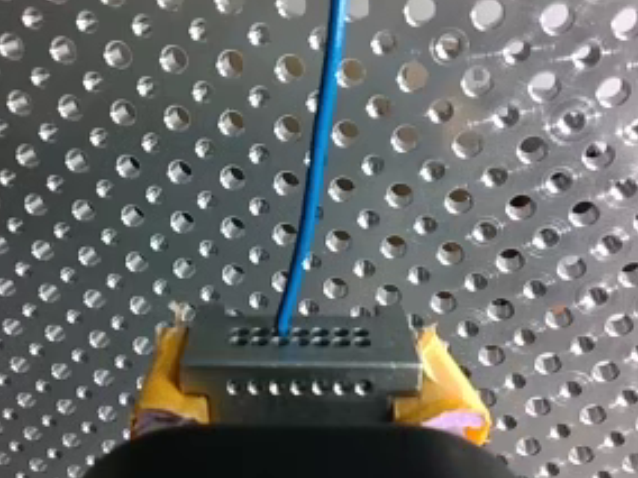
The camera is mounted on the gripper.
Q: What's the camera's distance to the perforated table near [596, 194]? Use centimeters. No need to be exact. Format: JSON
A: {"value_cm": 23}
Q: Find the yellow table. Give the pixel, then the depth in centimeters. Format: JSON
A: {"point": null, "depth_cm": null}
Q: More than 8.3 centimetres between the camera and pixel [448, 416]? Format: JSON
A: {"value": true}
